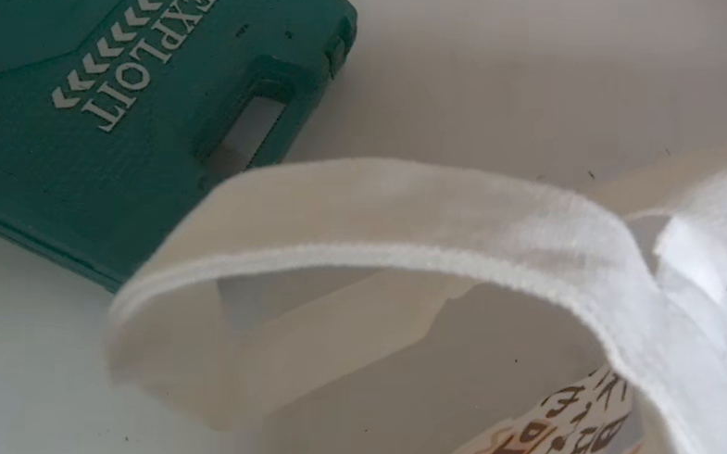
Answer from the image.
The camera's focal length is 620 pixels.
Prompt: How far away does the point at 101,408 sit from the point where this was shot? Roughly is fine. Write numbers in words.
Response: Fifteen inches.

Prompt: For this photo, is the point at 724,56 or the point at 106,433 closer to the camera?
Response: The point at 106,433.

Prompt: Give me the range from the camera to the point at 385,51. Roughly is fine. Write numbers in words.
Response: Twenty-one inches.

